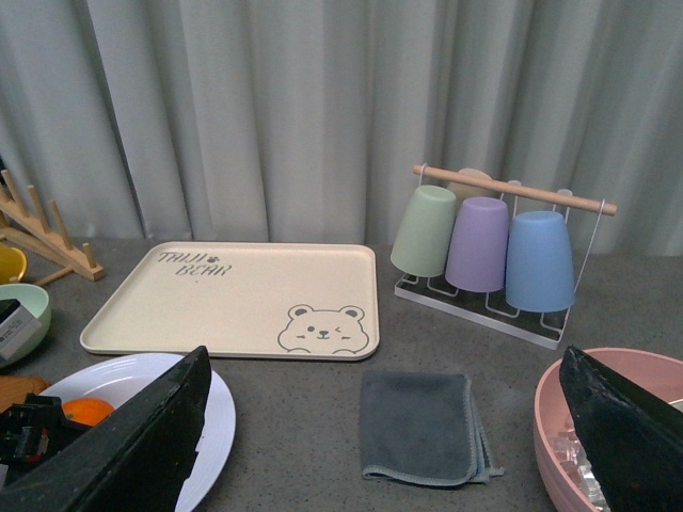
In three-dimensional space, how far apart are pixel 249,429 and pixel 200,147?

About 46.3 centimeters, straight-line.

Pixel 328,449 from pixel 143,234, distance?

~58.1 centimeters

Along the viewing direction, how far away is pixel 249,429?

That's 43.3 centimeters.

Do you think pixel 143,234 or pixel 200,147 is closer to the camera?

Pixel 200,147 is closest.

How far is pixel 415,361 away from pixel 339,177?

They're about 33.8 centimeters apart.

Work out whether pixel 209,324 or pixel 328,449 is the more distant one.

Pixel 209,324 lies farther out.

Which is further into the scene, pixel 339,177 or pixel 415,361?

Pixel 339,177 is deeper.

